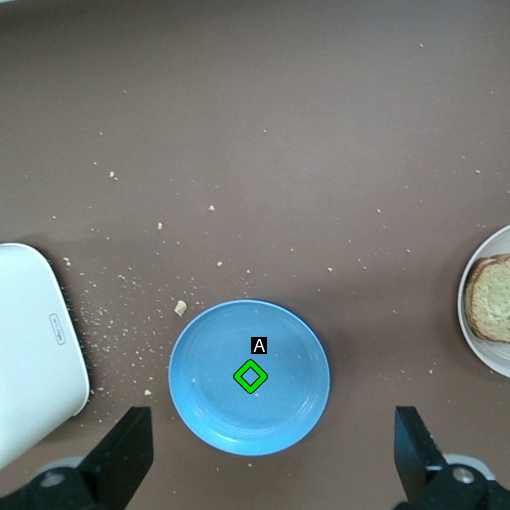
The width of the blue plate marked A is 198 mm.
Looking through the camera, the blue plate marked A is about 519 mm away.
